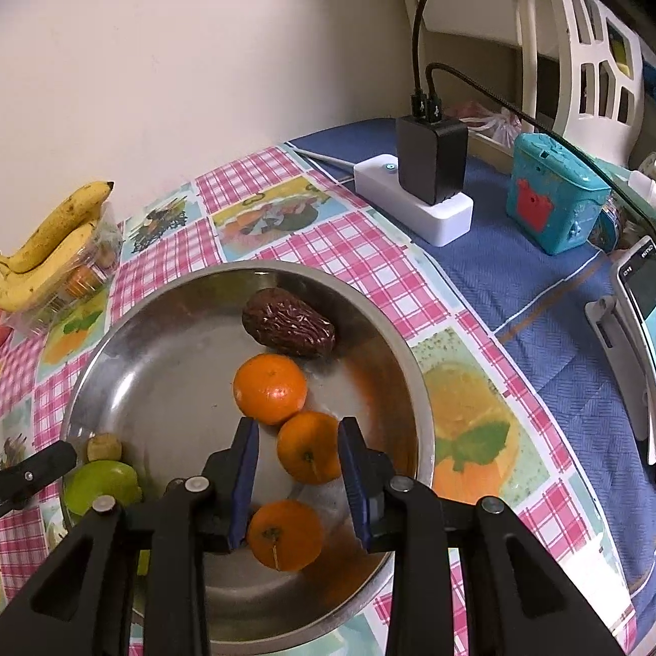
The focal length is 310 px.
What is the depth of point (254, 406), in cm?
15.8
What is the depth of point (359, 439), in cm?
9.8
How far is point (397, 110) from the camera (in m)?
0.390
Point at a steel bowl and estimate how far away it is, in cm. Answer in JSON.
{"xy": [155, 386], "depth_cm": 21.1}
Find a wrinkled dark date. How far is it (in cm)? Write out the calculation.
Pixel: (275, 317)
Opposite edges: (248, 299), (327, 354)
Apparent size = √((327 − 248)² + (354 − 299)²) = 96 px
Real size ≈ 5.7 cm
Depth = focal length × real size ÷ apparent size = 310 × 5.7 ÷ 96 = 18.4 cm
